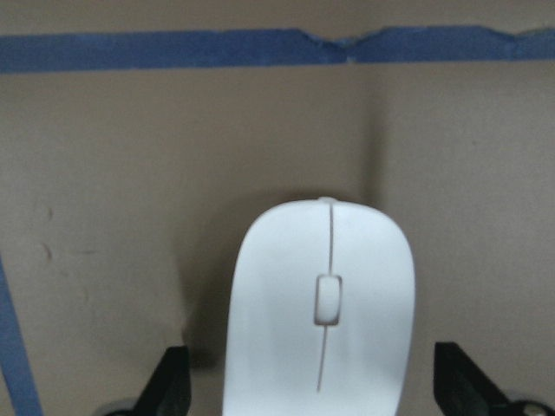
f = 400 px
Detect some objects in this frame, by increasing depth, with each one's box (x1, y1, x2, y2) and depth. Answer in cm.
- blue tape: [0, 26, 555, 74], 11.6 cm
- white computer mouse: [223, 198, 415, 416], 11.7 cm
- blue tape: [0, 259, 42, 416], 14.4 cm

